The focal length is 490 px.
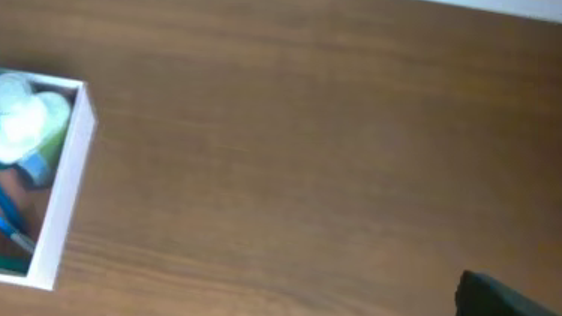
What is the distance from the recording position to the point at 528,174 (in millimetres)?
633

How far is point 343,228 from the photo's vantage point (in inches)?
21.89

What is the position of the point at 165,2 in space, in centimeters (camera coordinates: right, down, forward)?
(-15.0, -20.3, 60.9)

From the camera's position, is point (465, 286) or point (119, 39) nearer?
point (465, 286)

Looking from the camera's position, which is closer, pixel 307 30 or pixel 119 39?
pixel 119 39

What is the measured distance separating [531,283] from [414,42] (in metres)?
0.313

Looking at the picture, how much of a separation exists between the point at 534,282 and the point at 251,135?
344mm

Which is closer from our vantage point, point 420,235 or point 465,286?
point 465,286

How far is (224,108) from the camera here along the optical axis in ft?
1.883

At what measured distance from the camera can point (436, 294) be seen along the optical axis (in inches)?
21.84

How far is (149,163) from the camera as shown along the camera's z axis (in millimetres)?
530

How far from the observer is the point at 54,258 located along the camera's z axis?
449 mm

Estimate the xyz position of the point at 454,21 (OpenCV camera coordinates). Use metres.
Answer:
(0.232, -0.187, 0.696)

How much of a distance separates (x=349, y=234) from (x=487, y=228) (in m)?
0.160

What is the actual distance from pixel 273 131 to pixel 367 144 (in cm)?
11.3

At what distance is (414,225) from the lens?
57.7cm

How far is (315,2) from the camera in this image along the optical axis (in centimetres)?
65.8

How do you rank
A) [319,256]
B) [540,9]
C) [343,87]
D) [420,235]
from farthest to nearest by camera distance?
[540,9], [343,87], [420,235], [319,256]

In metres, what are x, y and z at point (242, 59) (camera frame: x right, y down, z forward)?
(-0.050, -0.124, 0.604)

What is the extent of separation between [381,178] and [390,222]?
5.0cm

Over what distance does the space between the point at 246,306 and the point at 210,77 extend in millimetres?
266

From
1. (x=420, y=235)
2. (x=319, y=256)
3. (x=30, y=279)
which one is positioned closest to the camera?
(x=30, y=279)

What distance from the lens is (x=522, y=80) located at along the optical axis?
0.683 meters
